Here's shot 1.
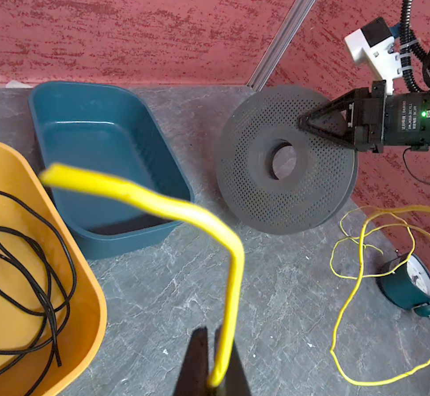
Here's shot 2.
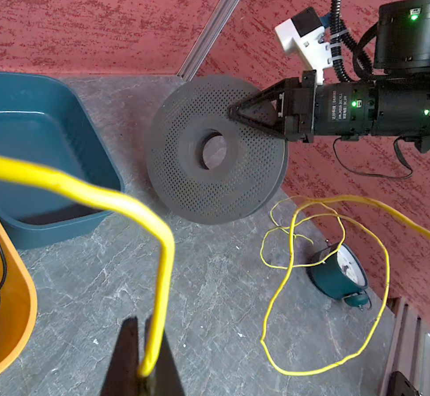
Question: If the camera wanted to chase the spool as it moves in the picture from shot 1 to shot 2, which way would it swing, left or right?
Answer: left

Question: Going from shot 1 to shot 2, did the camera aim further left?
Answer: no

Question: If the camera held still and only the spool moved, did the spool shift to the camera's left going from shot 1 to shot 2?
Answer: yes

